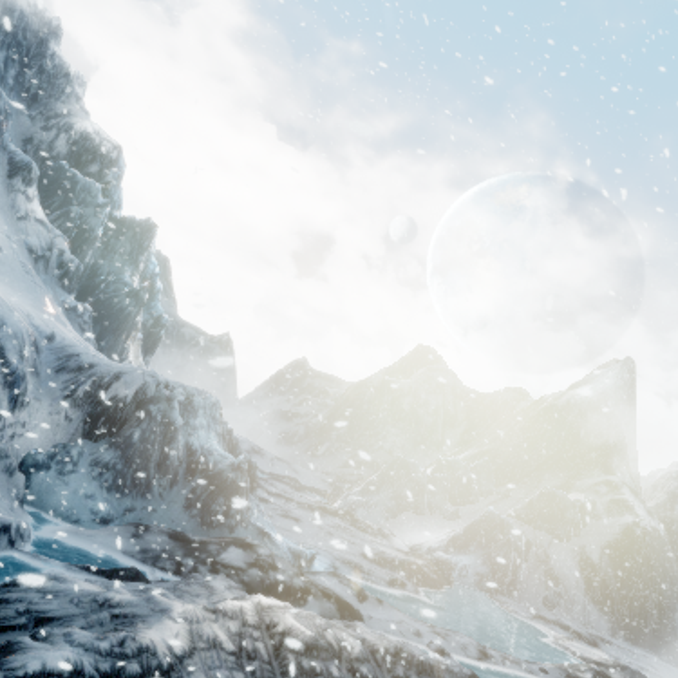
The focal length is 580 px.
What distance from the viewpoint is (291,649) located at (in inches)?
459

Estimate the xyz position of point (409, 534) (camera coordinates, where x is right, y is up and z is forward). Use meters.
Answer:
(6.84, -17.88, 52.19)

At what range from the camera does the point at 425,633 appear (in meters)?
21.3

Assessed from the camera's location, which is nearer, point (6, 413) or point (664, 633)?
point (6, 413)

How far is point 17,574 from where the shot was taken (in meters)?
14.2

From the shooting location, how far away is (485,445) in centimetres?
7266

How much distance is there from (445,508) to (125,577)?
1906 inches

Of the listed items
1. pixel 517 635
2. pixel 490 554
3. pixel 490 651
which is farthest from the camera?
pixel 490 554

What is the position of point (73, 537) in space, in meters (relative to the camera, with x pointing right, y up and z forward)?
(-7.30, -5.68, 17.84)

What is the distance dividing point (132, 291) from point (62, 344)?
13.5 m

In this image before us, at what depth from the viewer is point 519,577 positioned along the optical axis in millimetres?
45123

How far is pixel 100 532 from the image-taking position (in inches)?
751

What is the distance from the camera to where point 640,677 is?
2853 centimetres

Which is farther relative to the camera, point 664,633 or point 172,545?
point 664,633

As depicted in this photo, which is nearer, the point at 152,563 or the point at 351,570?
the point at 152,563

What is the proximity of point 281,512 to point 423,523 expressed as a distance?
2240 centimetres

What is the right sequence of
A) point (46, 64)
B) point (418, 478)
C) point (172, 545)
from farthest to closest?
1. point (418, 478)
2. point (46, 64)
3. point (172, 545)

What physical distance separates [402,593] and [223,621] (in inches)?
785

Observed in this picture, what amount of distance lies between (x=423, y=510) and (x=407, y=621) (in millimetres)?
37225

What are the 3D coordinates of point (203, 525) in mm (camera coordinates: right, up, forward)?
(-4810, -6999, 22684)

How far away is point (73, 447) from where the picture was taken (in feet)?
71.5

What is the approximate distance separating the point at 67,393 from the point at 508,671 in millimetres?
19531

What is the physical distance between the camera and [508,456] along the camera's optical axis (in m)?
69.4
